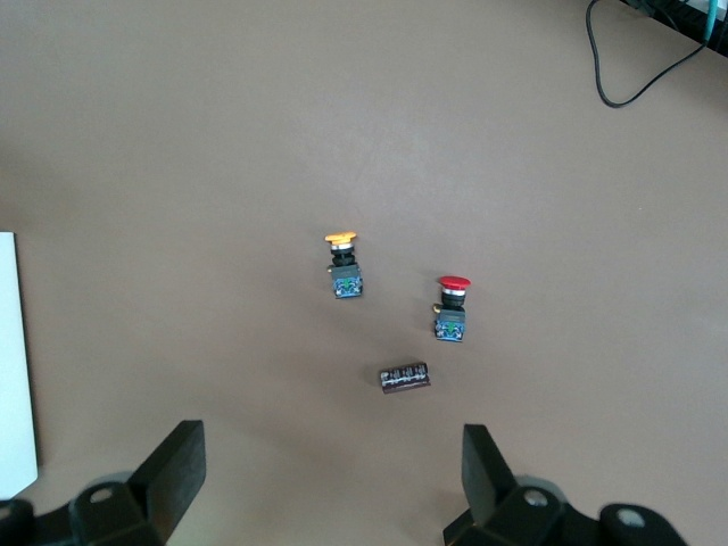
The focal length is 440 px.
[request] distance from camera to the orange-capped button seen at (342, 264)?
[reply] 55.1cm
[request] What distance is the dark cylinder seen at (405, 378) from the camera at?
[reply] 56.3cm
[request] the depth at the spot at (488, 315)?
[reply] 57.0cm
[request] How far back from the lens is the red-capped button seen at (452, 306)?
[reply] 55.4cm
